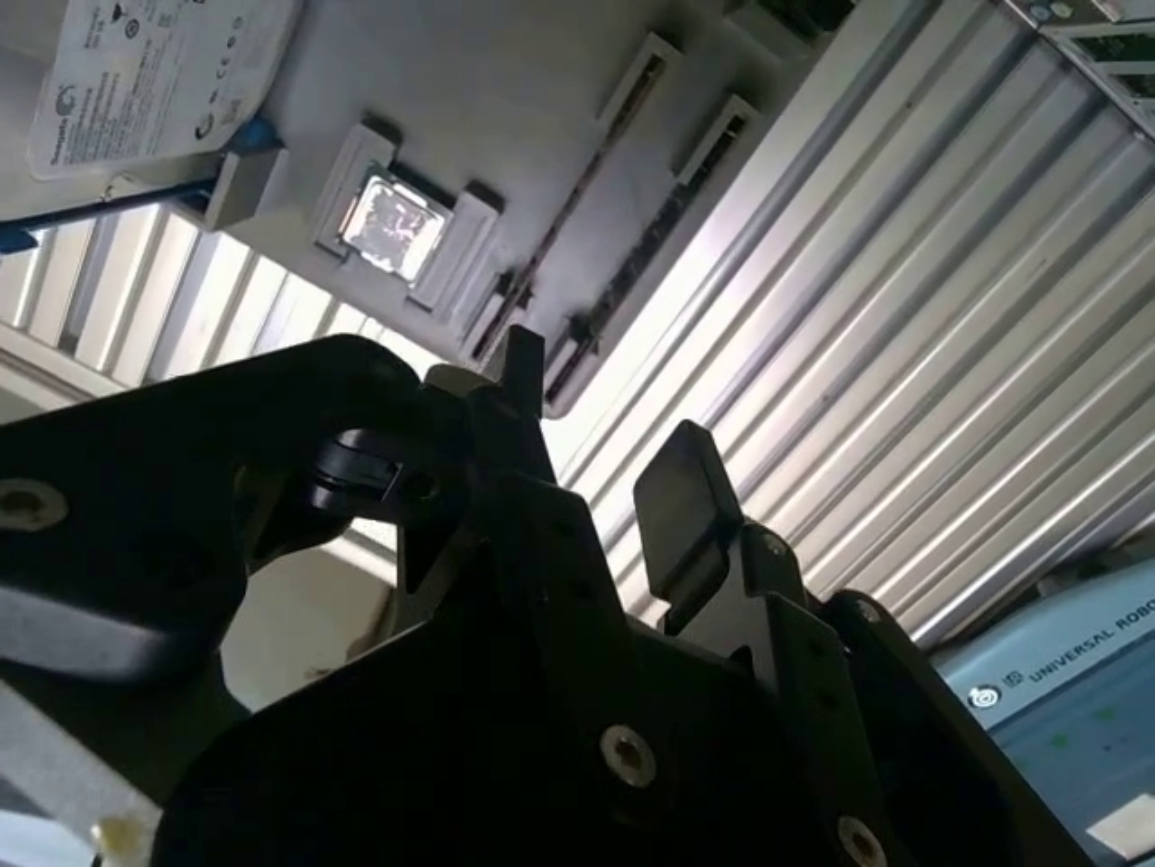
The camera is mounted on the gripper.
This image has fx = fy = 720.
For the square silver processor seen at (394,226), the width is four centimetres.
The range from the camera to the square silver processor seen at (394,226) is twenty-nine centimetres.
